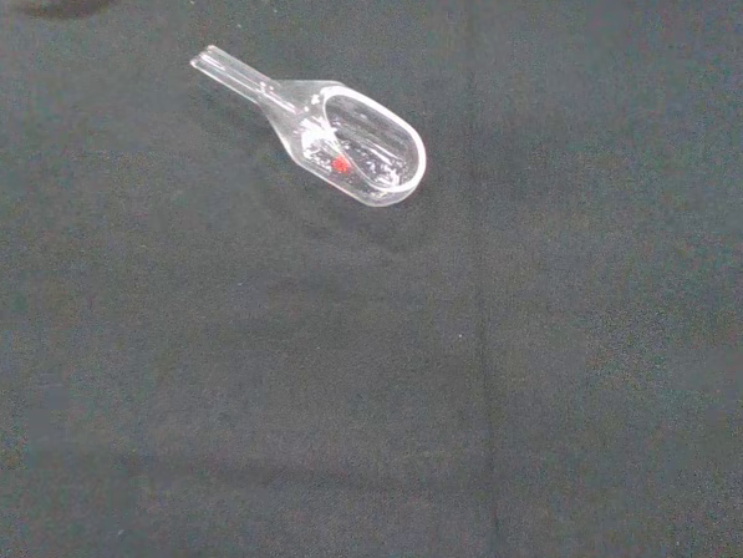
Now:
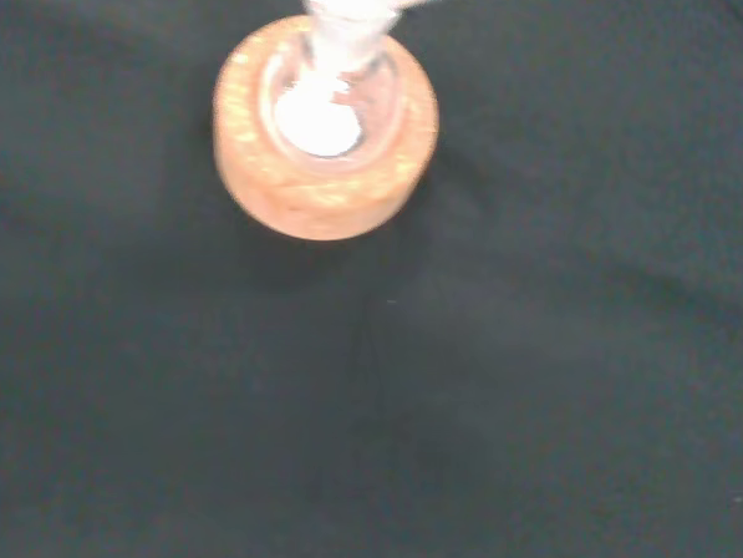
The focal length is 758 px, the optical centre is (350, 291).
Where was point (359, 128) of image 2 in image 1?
out of view
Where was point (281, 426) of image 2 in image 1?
out of view
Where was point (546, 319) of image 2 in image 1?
out of view
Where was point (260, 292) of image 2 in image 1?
out of view
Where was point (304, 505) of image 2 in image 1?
out of view
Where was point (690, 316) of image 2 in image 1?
[163, 502]
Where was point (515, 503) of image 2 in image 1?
out of view
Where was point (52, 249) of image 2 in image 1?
out of view
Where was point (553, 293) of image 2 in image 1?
out of view
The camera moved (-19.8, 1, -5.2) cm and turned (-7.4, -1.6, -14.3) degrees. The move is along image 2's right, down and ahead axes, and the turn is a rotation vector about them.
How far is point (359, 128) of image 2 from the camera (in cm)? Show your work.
In image 1: out of view, so can't triangulate
Estimated depth ~ 26.8 cm
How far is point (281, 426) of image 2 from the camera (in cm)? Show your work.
In image 1: out of view, so can't triangulate
Estimated depth ~ 26.1 cm
